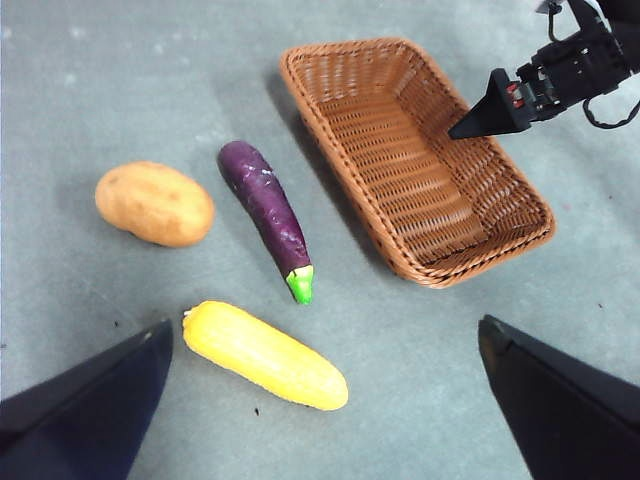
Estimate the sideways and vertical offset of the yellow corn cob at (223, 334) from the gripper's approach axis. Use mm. left: 74 millimetres, down: 104 millimetres
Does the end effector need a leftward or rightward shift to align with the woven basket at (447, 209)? right
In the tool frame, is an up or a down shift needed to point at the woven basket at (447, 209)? down
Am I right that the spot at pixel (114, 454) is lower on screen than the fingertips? yes
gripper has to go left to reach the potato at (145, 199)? yes
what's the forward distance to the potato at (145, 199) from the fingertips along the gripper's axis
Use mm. 222 millimetres
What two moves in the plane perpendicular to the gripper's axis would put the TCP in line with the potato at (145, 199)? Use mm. left: 139 millimetres, down: 20 millimetres
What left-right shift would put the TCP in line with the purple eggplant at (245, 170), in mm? left: 75 millimetres
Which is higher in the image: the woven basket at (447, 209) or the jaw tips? the woven basket at (447, 209)
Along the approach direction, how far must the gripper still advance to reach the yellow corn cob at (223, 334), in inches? 6.5 inches
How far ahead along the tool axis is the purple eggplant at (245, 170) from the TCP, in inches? 11.5 inches
